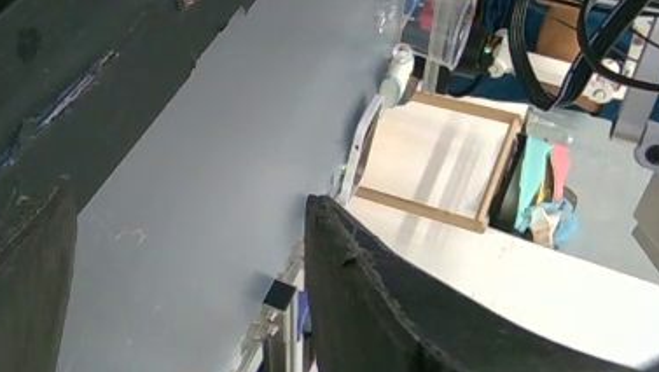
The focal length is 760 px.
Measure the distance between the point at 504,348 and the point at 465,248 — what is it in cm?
290.4

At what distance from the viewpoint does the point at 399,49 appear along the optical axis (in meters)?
0.993

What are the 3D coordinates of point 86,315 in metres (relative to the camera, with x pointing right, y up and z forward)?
(-0.141, -0.075, 0.430)

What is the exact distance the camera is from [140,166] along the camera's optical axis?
43.4cm

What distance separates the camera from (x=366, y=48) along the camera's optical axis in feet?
2.857

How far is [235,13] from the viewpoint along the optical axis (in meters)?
0.488

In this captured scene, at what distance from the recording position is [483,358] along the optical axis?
73 mm

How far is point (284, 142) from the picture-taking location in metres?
0.686

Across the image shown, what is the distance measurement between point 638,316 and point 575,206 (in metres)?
0.444

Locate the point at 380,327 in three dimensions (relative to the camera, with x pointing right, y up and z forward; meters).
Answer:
(0.005, -0.015, 0.085)

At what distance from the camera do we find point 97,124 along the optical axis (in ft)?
1.218

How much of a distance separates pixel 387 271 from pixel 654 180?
982 mm

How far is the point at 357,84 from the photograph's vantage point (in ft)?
2.925

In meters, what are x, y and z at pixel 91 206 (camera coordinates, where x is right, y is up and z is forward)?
(-0.128, -0.012, 0.395)

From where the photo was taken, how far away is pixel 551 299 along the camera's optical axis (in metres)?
2.891

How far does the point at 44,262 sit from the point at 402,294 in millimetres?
59

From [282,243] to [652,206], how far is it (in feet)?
1.494
